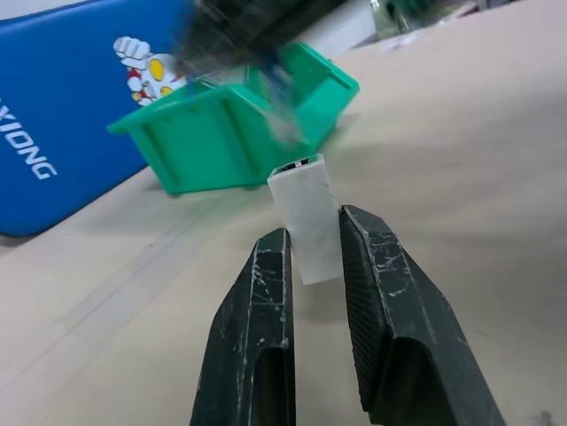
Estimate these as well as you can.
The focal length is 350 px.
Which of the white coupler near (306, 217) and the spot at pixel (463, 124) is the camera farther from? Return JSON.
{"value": "spot at pixel (463, 124)"}
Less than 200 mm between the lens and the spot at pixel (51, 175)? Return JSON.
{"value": false}
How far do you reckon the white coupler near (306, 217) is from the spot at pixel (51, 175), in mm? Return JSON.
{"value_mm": 357}
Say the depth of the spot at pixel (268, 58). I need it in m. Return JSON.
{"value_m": 0.099}
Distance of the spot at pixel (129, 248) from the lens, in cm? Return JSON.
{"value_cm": 24.9}
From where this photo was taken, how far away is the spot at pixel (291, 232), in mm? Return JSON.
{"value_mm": 101}
